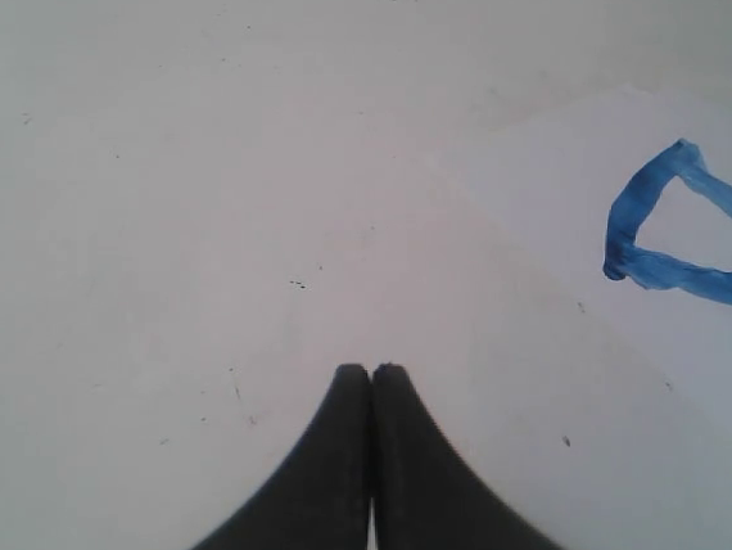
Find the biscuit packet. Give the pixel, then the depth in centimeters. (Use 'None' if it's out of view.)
None
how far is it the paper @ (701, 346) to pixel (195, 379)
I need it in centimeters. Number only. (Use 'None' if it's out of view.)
22.9
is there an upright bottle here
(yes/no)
No
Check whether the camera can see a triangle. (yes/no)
Yes
